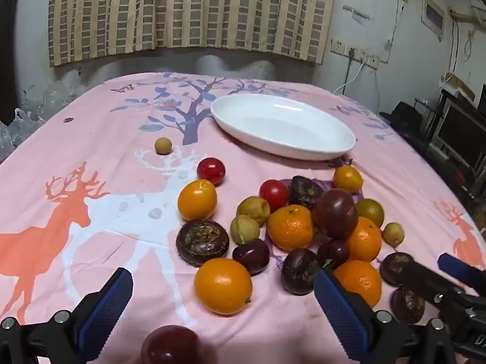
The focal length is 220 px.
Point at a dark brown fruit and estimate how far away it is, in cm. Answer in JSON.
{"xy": [202, 240], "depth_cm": 16.7}
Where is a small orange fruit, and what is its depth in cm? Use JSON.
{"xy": [290, 229], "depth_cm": 17.3}
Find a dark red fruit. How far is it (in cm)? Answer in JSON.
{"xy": [172, 351], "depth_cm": 9.7}
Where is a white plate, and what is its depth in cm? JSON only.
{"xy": [280, 126], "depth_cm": 37.8}
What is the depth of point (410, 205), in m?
0.24
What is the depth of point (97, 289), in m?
0.14
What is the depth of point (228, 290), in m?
0.13
